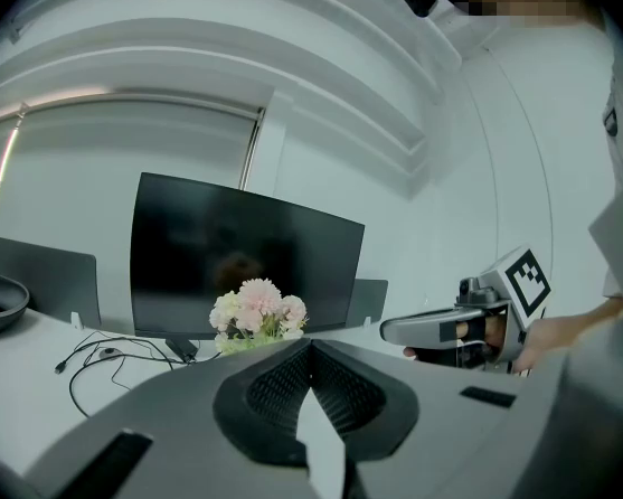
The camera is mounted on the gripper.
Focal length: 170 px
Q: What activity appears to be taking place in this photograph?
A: Operating hand-held grippers at a desk
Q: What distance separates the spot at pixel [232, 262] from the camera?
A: 13.8in
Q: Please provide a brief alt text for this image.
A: Gripper view of flowers and a monitor on a white desk
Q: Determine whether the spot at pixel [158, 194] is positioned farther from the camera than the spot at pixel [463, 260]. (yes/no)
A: no
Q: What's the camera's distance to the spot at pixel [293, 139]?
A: 25.1in
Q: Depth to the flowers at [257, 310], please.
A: 8.5in
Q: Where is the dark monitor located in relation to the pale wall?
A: The dark monitor is in front of the pale wall.
